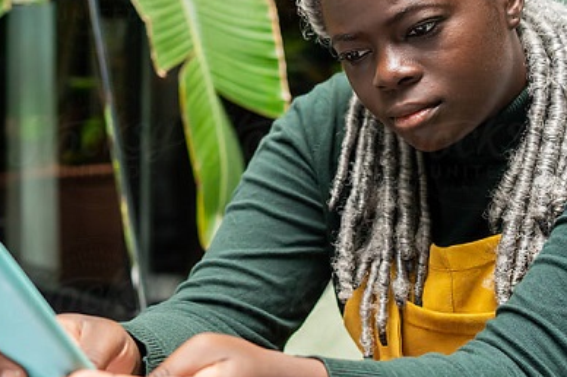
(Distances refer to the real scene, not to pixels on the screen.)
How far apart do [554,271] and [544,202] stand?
0.35ft

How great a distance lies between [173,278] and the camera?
319 centimetres

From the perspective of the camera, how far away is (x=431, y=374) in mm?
793

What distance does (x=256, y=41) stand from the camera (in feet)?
6.85

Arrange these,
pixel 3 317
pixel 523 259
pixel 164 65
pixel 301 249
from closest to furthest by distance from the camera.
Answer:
pixel 3 317, pixel 523 259, pixel 301 249, pixel 164 65

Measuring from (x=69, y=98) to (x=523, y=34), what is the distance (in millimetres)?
2445

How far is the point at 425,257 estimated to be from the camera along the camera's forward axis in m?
1.04

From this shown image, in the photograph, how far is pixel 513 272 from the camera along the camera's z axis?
0.95 meters

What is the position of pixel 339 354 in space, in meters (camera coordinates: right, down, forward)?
(0.08, 0.23, 1.45)

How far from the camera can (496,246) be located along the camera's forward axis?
0.98 metres

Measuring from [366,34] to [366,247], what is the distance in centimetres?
27

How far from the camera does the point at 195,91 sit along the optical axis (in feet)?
6.73

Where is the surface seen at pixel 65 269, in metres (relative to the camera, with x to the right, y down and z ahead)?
(-0.73, 0.27, 3.37)

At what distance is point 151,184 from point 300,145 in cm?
204

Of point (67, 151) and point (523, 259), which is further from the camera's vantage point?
point (67, 151)

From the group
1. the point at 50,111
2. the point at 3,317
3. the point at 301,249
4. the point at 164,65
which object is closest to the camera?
the point at 3,317

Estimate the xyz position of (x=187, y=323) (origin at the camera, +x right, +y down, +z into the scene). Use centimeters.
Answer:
(-9, 13, 100)

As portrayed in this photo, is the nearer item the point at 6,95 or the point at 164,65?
the point at 164,65

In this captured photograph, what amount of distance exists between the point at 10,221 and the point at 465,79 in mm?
2763

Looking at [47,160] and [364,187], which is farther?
[47,160]

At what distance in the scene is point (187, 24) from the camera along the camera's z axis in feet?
6.78

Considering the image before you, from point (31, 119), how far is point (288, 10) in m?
1.02

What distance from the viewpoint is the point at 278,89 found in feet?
6.78
